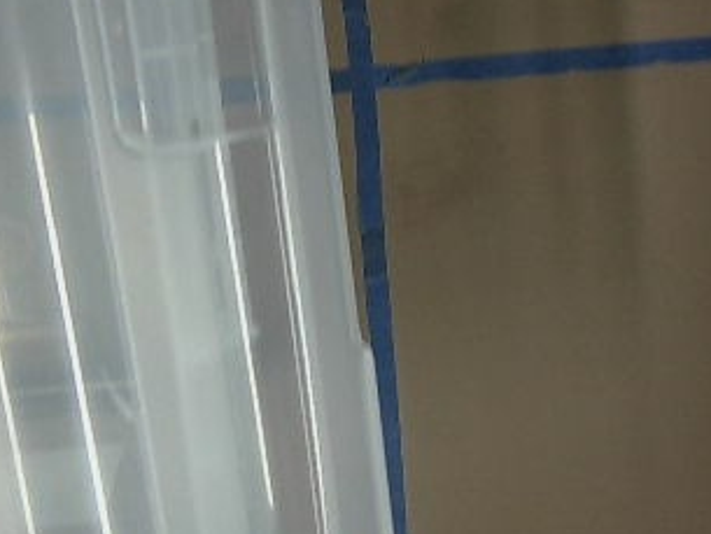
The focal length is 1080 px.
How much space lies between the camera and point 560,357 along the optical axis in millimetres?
470

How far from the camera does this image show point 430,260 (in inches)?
18.06

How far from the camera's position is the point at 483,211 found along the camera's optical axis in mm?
454

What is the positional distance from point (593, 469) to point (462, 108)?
0.561 feet

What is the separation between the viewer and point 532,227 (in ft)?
1.494

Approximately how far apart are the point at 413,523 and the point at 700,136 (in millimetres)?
209

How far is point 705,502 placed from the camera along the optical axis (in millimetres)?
486

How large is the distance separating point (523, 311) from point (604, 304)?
0.115 ft

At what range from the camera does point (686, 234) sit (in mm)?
456

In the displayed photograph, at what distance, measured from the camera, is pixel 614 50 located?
438 mm

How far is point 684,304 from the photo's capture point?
18.26 inches

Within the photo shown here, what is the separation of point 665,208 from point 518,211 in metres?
0.062

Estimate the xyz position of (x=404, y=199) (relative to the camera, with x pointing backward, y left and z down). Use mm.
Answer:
(-452, -20, -28)

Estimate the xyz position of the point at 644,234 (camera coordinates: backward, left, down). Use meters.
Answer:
(-0.456, -0.122, -0.014)

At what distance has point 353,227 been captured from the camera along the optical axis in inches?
17.93

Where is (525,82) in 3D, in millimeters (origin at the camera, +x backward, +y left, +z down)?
(-441, -70, -75)
